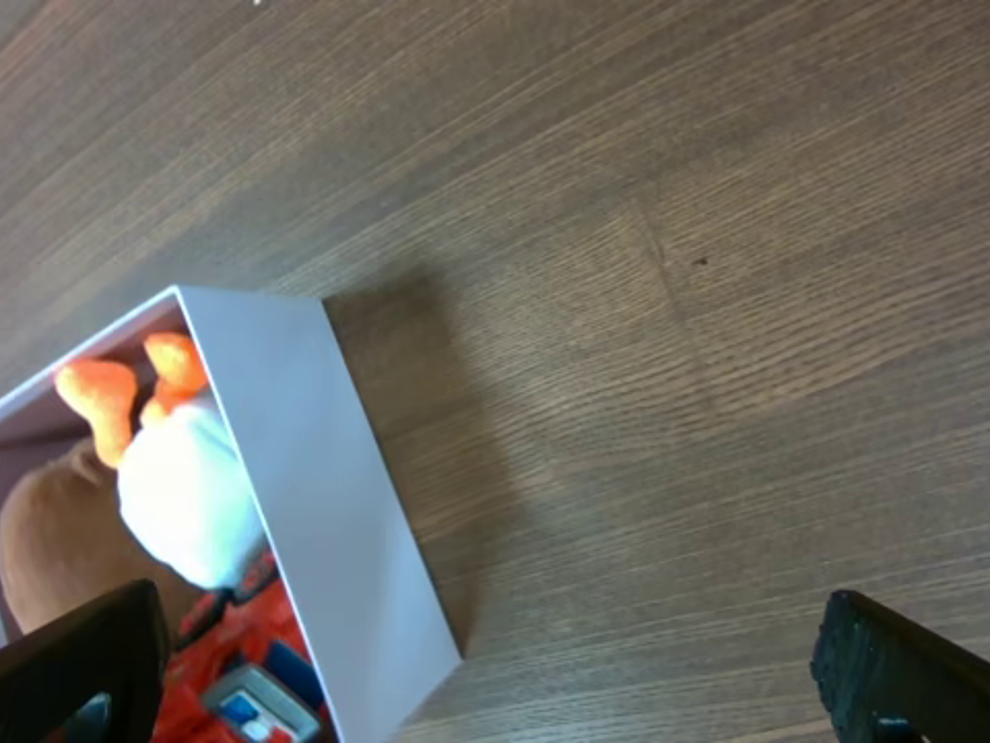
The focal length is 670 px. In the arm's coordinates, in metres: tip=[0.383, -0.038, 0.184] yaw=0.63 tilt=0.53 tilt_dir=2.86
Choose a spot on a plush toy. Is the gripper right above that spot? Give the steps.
Plush toy: pixel (186, 492)
Spot straight below the gripper: (666, 444)
Offset right in the image ≈ -0.191 m
Offset up in the image ≈ -0.021 m
Image right, in the arm's axes = (cos(yaw), sin(yaw)) = (cos(0.63), sin(0.63)) = (0.808, 0.589)
Image up, in the arm's axes = (-sin(yaw), cos(yaw)) = (-0.589, 0.808)
Move = offset right × image right + offset up × image up = -0.191 × (0.808, 0.589) + (-0.021) × (-0.589, 0.808) = (-0.142, -0.129) m
Target = tip + move = (0.383, -0.038) + (-0.142, -0.129) = (0.241, -0.167) m
Length of the move = √((-0.142)² + (-0.129)²) = 0.192 m
Lined up (within 0.02 m)? 0.192 ≥ 0.02, so no
